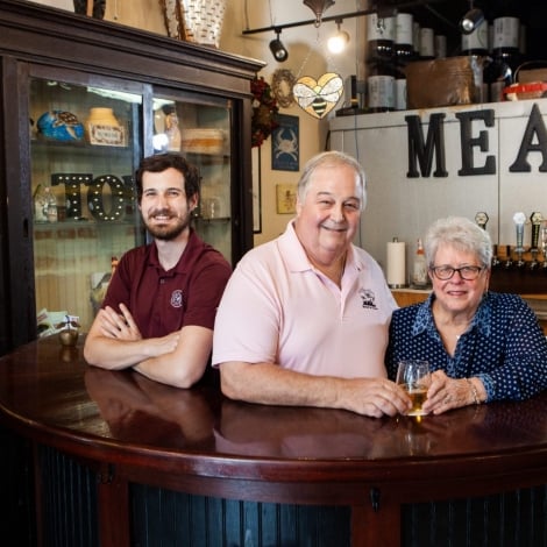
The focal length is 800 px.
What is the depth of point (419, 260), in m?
5.137
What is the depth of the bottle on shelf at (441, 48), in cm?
610.5
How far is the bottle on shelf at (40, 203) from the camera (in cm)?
337.9
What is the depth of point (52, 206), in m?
3.459
